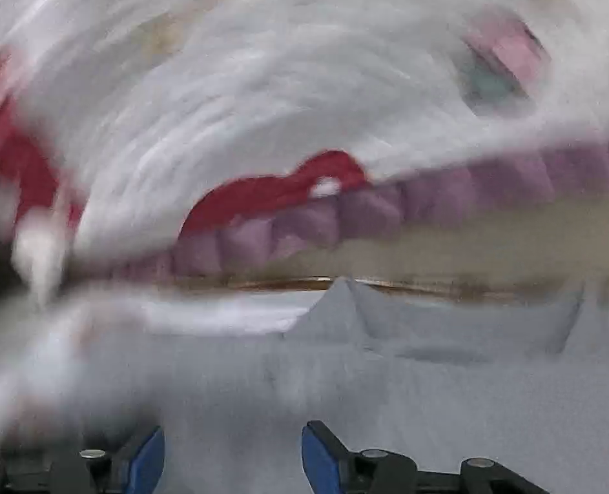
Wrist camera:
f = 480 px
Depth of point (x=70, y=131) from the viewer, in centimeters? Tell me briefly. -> Point (x=70, y=131) has a depth from the camera of 44.6 cm.
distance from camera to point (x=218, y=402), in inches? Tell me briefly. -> The distance from the camera to point (x=218, y=402) is 11.0 in.
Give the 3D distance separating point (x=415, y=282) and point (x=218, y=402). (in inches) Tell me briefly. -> Going straight from point (x=415, y=282) to point (x=218, y=402) covers 8.3 in.
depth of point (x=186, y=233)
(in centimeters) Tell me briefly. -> Point (x=186, y=233) is at a depth of 46.2 cm.
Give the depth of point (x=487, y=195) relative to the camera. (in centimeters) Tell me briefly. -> From where the picture was taken, point (x=487, y=195) is about 36.7 cm away.
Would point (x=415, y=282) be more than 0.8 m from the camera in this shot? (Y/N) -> N.
